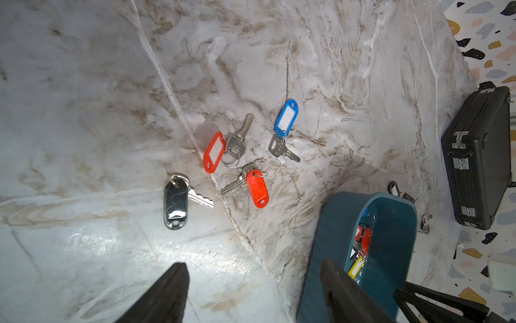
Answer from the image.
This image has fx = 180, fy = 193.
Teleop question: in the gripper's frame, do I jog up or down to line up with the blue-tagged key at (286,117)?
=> Up
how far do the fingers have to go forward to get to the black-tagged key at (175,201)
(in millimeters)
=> 83 millimeters
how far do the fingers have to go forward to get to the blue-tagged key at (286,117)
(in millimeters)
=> 166 millimeters
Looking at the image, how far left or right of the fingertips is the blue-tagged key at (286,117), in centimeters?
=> Right 3.9 centimeters
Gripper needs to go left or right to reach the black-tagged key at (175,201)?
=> Left
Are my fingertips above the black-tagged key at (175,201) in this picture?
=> No
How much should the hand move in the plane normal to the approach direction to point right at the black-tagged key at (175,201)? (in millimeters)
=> Left 79 millimeters, down 21 millimeters
